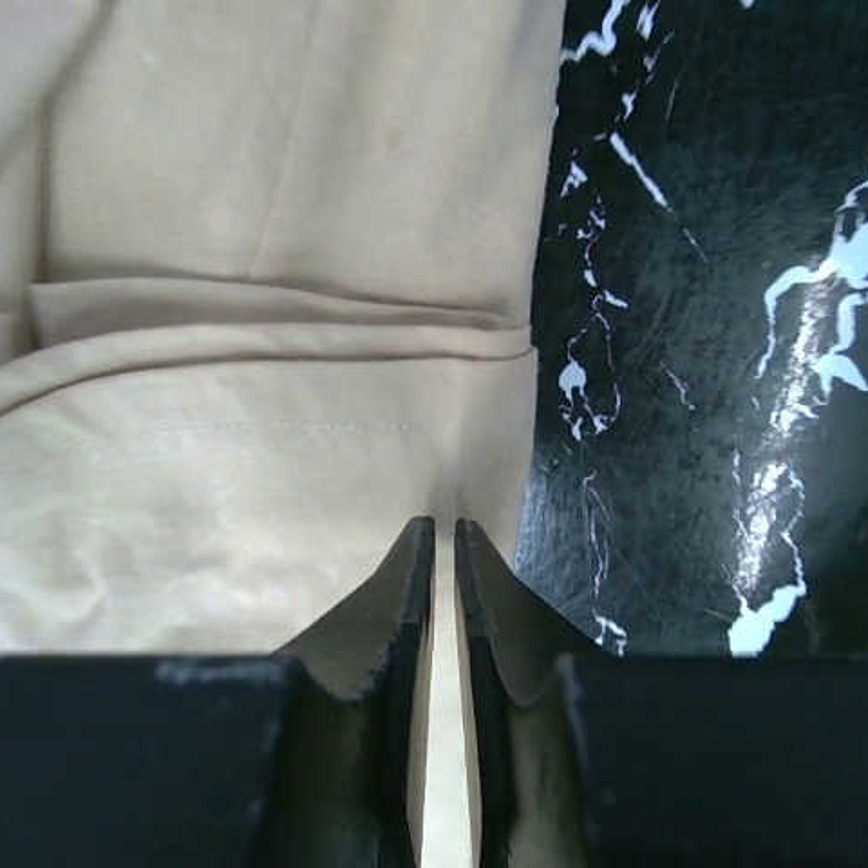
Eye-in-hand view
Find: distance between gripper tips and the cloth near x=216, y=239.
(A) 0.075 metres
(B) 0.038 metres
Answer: (A)
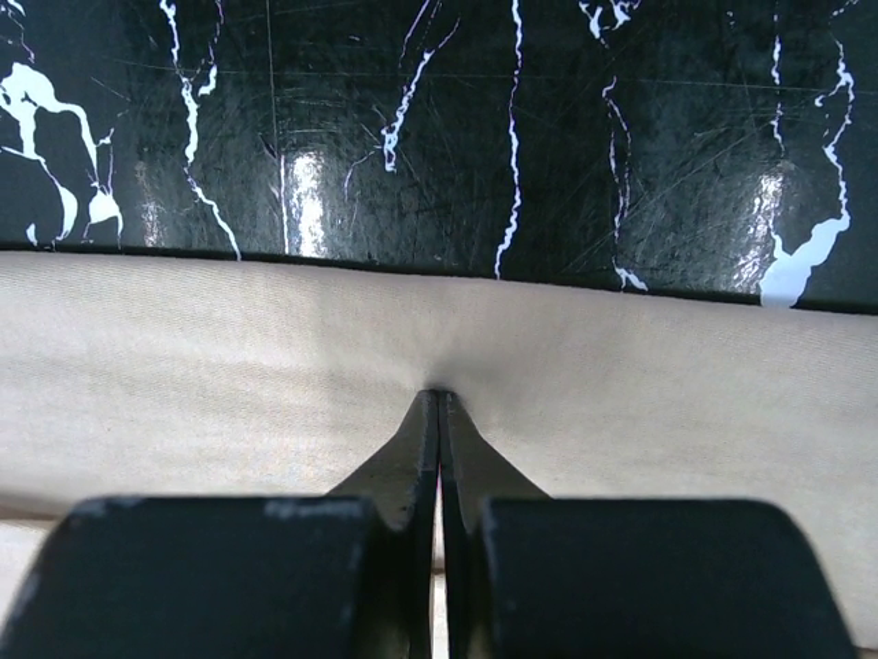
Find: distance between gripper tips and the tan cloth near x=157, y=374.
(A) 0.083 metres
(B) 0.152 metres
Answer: (A)
